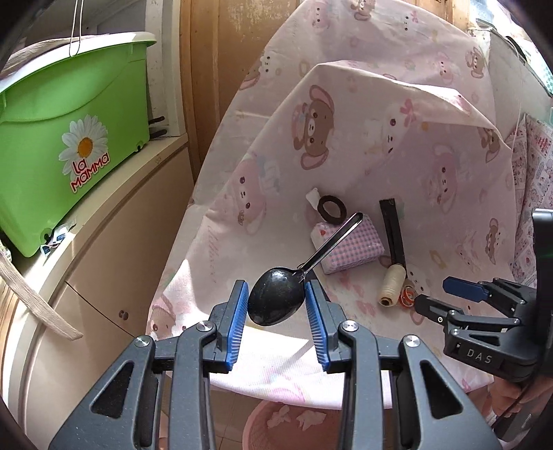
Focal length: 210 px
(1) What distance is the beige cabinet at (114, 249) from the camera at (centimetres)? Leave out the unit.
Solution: 30.6
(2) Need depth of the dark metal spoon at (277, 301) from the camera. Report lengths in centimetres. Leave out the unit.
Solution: 11.9
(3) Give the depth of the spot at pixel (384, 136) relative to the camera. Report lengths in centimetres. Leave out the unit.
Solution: 17.6
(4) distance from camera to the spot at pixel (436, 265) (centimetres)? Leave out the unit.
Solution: 23.5
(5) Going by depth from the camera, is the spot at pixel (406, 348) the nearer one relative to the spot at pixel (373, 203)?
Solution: yes
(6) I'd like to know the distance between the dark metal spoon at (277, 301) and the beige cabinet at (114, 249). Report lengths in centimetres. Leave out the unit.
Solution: 35.0
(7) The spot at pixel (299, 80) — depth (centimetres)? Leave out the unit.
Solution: 27.0
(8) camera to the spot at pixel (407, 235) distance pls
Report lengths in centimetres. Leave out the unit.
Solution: 24.9
